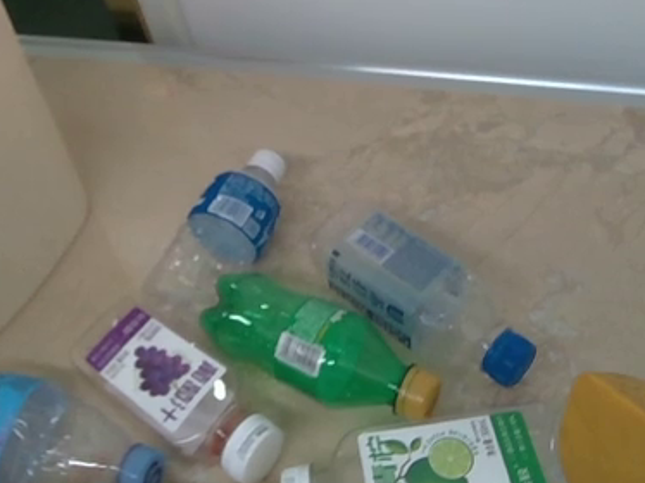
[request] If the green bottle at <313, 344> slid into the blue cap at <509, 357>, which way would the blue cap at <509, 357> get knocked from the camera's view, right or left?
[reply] right
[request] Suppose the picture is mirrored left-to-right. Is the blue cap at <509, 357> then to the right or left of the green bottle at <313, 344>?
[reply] left
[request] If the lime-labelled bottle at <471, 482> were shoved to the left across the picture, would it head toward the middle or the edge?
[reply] the middle
